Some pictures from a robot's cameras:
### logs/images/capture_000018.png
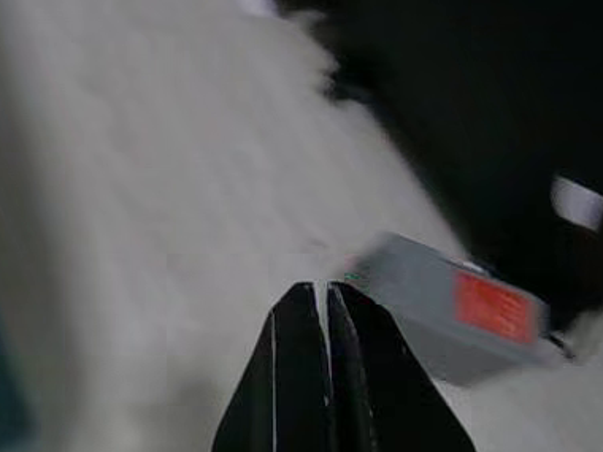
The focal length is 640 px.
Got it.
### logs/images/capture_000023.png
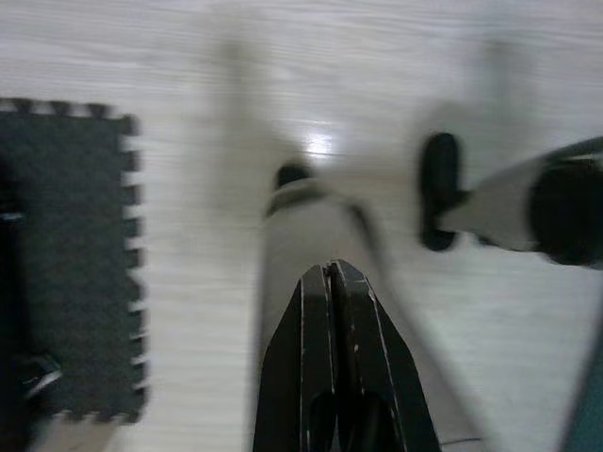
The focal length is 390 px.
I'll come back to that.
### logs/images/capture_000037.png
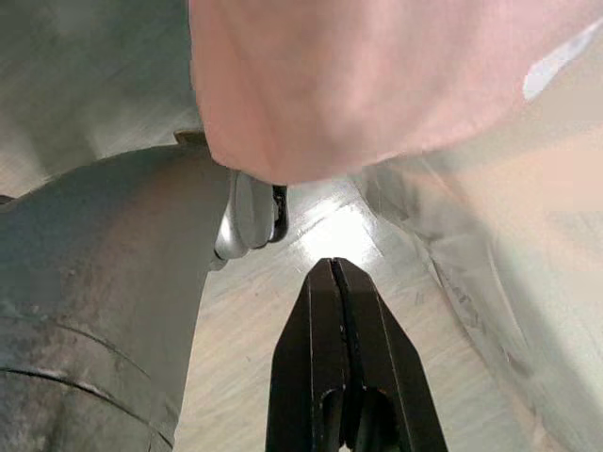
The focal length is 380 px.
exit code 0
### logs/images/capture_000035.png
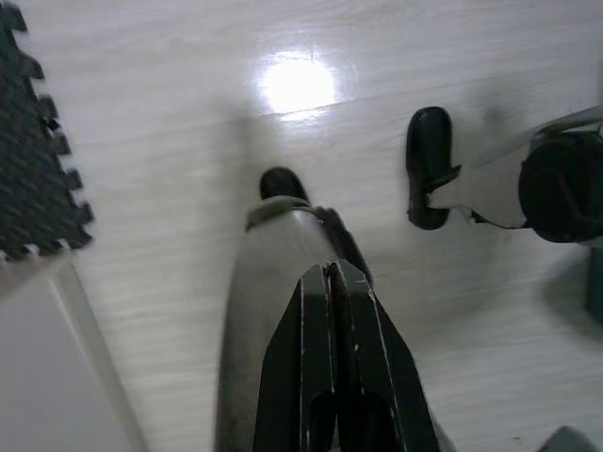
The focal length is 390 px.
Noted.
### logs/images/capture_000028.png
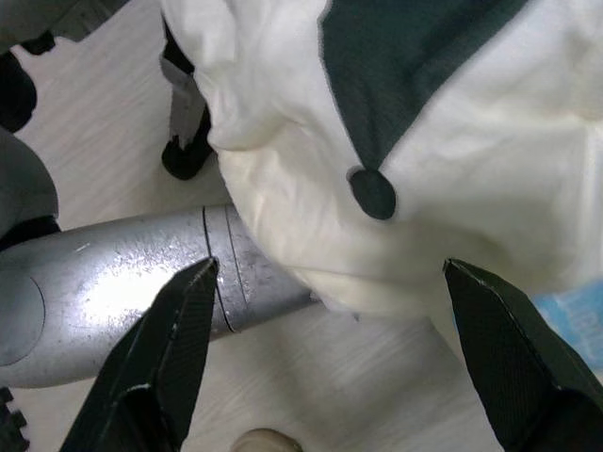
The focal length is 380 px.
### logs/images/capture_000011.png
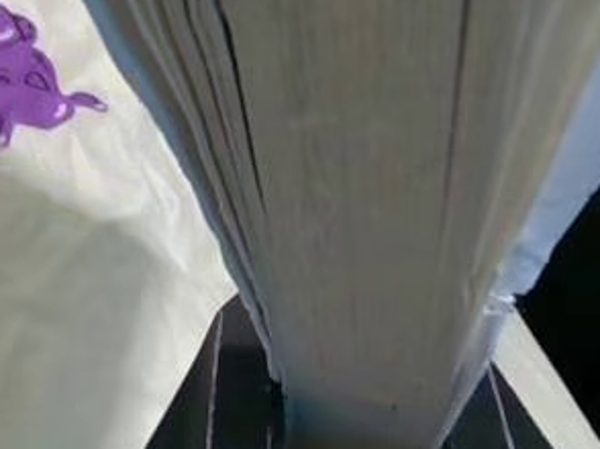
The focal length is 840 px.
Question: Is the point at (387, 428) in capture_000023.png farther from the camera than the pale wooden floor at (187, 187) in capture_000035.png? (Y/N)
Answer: N

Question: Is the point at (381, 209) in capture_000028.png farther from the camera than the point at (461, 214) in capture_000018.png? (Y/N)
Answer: N

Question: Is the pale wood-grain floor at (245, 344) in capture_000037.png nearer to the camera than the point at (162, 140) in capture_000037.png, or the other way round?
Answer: The point at (162, 140) in capture_000037.png

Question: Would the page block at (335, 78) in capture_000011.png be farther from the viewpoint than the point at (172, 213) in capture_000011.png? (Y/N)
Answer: N

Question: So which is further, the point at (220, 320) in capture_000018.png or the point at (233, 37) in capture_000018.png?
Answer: The point at (233, 37) in capture_000018.png

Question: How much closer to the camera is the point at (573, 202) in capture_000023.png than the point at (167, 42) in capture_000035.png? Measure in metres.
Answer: 0.231 m

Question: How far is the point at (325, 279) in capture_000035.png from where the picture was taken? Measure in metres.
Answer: Approx. 0.097 m

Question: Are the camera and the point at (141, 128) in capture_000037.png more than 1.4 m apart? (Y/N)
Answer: N

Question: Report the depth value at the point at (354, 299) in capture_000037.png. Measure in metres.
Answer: Approx. 0.085 m

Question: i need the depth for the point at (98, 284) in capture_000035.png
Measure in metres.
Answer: Approx. 0.611 m

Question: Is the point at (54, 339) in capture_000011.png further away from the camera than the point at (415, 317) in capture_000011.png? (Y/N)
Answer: Y

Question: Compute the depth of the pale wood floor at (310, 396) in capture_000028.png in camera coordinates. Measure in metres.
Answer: Approx. 0.568 m

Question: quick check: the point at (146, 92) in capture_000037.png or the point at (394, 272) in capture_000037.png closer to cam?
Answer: The point at (146, 92) in capture_000037.png

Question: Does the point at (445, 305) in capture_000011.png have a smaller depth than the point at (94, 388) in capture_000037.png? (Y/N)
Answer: Y

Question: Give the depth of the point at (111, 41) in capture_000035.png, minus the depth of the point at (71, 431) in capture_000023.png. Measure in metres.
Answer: -0.133 m

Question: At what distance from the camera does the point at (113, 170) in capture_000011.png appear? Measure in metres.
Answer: Approx. 0.396 m

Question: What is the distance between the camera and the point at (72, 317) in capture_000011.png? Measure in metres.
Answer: Approx. 0.319 m

